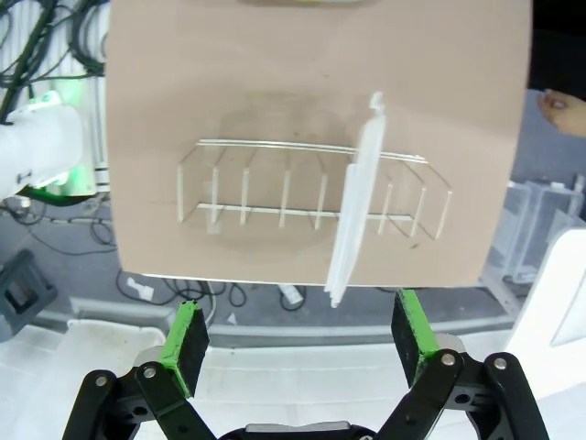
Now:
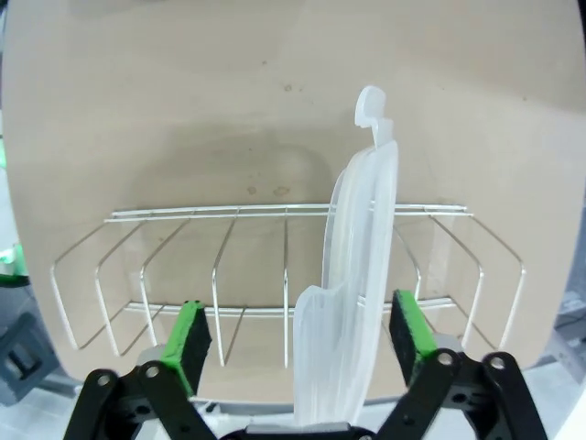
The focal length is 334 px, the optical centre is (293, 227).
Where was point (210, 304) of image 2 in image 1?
[258, 205]
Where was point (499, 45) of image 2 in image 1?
[458, 62]
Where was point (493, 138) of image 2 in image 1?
[446, 119]
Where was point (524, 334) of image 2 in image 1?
[464, 254]
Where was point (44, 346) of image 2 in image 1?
[40, 282]
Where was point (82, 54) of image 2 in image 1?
[187, 31]
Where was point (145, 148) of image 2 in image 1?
[230, 101]
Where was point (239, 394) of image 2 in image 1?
[266, 275]
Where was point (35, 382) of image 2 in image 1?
[29, 318]
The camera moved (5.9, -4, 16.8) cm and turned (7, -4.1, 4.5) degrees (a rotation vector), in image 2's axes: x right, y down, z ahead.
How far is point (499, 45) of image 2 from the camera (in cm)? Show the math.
Same point in image 1: (458, 62)
Lens distortion: too large to triangulate
Depth by eye: about 21.3 cm
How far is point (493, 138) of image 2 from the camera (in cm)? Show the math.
Same point in image 1: (446, 119)
Lens distortion: too large to triangulate
Depth by eye: about 23.8 cm
